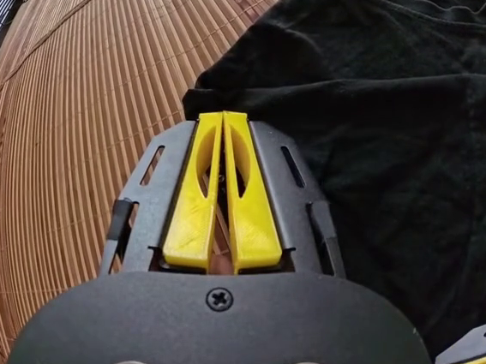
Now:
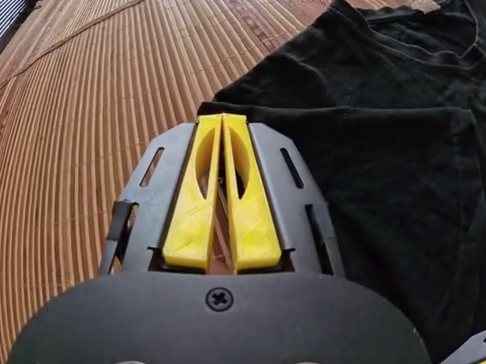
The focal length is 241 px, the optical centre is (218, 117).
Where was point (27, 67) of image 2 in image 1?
[17, 68]
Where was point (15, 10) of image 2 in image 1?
[4, 8]
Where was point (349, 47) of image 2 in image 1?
[345, 6]
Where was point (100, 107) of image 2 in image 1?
[85, 103]
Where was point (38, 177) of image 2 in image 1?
[38, 183]
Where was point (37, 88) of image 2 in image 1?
[27, 90]
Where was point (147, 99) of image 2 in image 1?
[129, 90]
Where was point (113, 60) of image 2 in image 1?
[94, 49]
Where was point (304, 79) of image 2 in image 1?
[294, 50]
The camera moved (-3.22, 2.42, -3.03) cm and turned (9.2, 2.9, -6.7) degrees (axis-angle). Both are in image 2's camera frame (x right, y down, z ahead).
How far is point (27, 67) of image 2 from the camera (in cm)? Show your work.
In image 1: (17, 68)
Lens distortion: too large to triangulate
Depth by eye ~ 58.0 cm
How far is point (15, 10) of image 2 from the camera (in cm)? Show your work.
In image 1: (4, 8)
Lens distortion: too large to triangulate
Depth by eye ~ 141.0 cm
